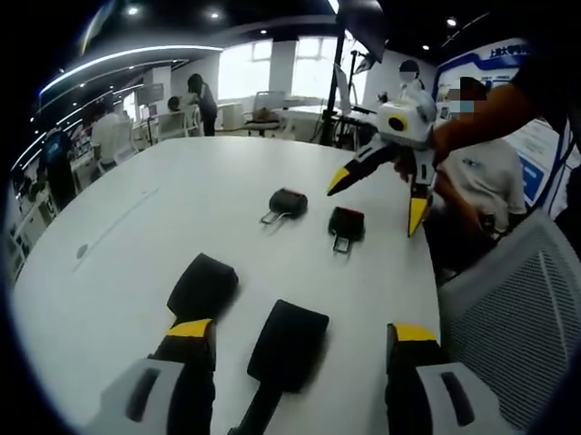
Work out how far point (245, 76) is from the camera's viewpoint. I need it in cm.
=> Roughly 351.2 centimeters.
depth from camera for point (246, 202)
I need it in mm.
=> Around 328 millimeters.
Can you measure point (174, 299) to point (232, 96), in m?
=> I get 5.472 meters.
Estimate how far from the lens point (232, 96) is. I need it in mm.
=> About 3896 millimeters.
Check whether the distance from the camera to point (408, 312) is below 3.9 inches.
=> nope
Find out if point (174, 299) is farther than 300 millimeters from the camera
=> nope
